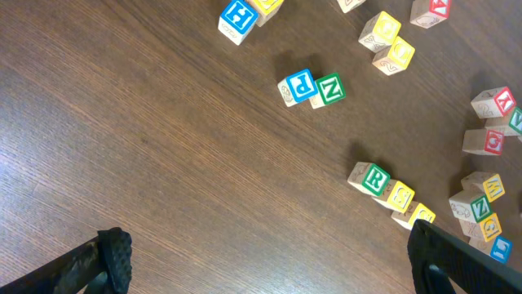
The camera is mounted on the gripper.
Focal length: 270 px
the yellow-faced cube at [392, 60] forward offset from the fingertips along the gripper's pointing direction ... 26.0 centimeters
the blue-faced cube at [298, 86] forward offset from the fingertips along the gripper's pointing direction ... 21.7 centimeters
side shift to align with the yellow-faced cube at [392, 60] ... 15.8 centimeters right
L/R of the blue-faced cube at [298, 86] w.r.t. gripper ... right
